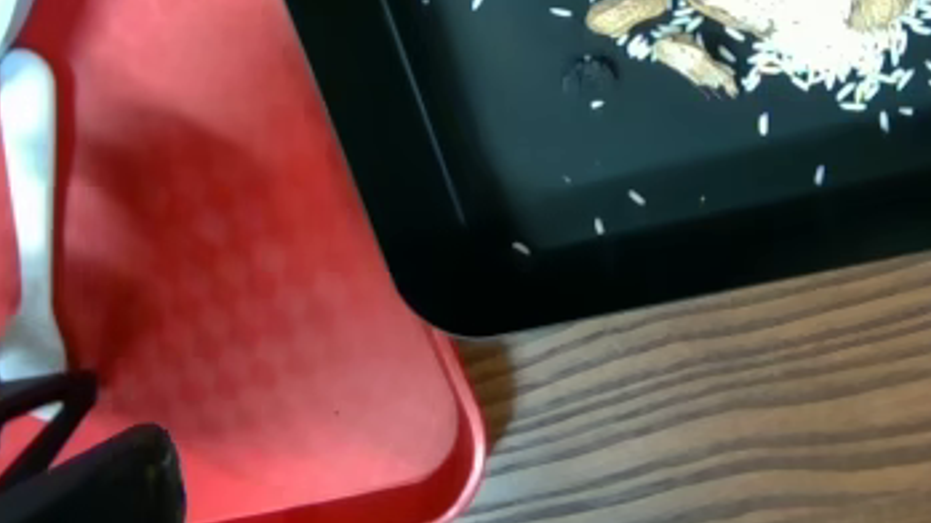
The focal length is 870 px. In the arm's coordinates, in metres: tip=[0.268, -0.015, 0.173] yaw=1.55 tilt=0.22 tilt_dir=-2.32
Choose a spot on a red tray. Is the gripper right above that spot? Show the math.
Red tray: at (244, 329)
Going straight down, the gripper lands at: (695, 104)
Error right in the picture ≈ -0.165 m
Error up in the picture ≈ -0.094 m
Picture right, in the arm's axes = (cos(yaw), sin(yaw)) = (cos(1.55), sin(1.55)) = (0.021, 1.000)
Picture up, in the arm's axes = (-sin(yaw), cos(yaw)) = (-1.000, 0.021)
Move = error right × picture right + error up × picture up = -0.165 × (0.021, 1.000) + (-0.094) × (-1.000, 0.021) = (0.091, -0.167) m
Goal = tip + move = (0.268, -0.015) + (0.091, -0.167) = (0.359, -0.182) m
Distance to move = √(0.091² + (-0.167)²) = 0.190 m
Lined up (within 0.02 m)? 0.190 ≥ 0.02, so no
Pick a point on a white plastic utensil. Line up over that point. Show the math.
White plastic utensil: at (30, 342)
Going straight down, the gripper lands at: (695, 104)
Error right in the picture ≈ -0.258 m
Error up in the picture ≈ -0.108 m
Picture right, in the arm's axes = (cos(yaw), sin(yaw)) = (cos(1.55), sin(1.55)) = (0.021, 1.000)
Picture up, in the arm's axes = (-sin(yaw), cos(yaw)) = (-1.000, 0.021)
Move = error right × picture right + error up × picture up = -0.258 × (0.021, 1.000) + (-0.108) × (-1.000, 0.021) = (0.103, -0.260) m
Goal = tip + move = (0.268, -0.015) + (0.103, -0.260) = (0.371, -0.275) m
Distance to move = √(0.103² + (-0.260)²) = 0.280 m
Lined up before the move (within 0.02 m)? 0.280 ≥ 0.02, so no
